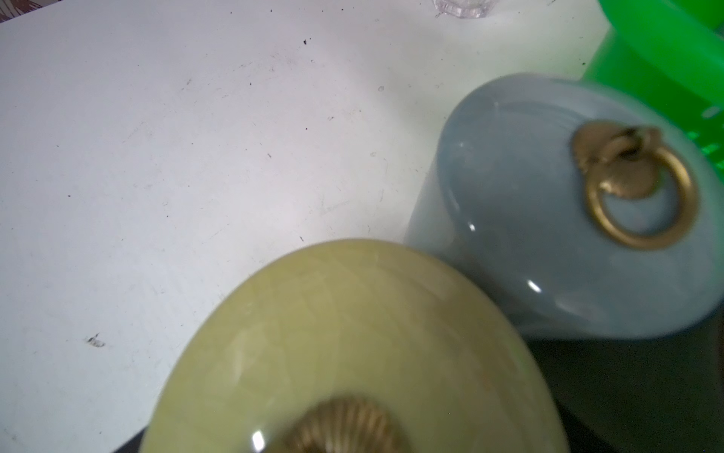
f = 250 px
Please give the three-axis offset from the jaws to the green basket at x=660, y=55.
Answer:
right 10.2 cm, then up 9.7 cm, then forward 4.1 cm
